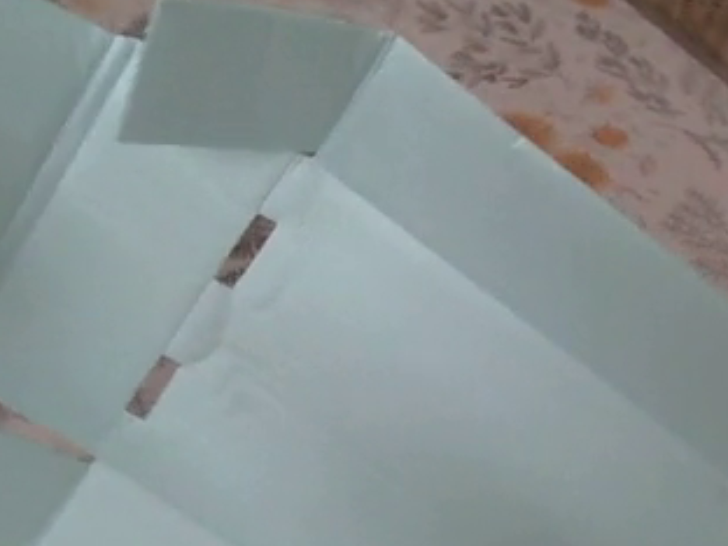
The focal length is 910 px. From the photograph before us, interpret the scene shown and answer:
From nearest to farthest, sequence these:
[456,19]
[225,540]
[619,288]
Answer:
[619,288] → [225,540] → [456,19]

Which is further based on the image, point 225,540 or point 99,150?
point 225,540

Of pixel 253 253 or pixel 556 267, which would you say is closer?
pixel 556 267

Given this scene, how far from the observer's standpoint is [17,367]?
0.756 ft

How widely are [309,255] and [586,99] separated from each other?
0.387 metres

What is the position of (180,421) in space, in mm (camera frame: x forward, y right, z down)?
(233, -45, 37)

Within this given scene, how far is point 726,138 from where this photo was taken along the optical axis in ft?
1.784

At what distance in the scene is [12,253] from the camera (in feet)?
0.724

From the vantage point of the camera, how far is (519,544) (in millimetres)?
216

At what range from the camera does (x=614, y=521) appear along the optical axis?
0.680 ft

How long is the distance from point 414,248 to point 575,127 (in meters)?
0.360

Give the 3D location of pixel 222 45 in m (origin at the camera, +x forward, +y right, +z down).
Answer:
(0.180, -0.026, -0.042)

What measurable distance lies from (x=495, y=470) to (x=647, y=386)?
4.2 centimetres

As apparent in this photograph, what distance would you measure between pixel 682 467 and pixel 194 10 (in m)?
0.141

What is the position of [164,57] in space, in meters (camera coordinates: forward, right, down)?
(0.179, -0.036, -0.040)

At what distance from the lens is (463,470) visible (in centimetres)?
21.6

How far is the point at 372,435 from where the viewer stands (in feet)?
0.725

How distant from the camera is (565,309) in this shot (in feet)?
0.646

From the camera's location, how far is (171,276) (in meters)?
0.221

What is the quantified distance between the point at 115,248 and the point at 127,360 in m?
0.028

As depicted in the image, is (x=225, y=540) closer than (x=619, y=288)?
No

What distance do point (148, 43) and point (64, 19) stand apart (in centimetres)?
2.9

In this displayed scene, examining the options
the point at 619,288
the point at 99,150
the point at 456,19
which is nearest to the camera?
the point at 619,288
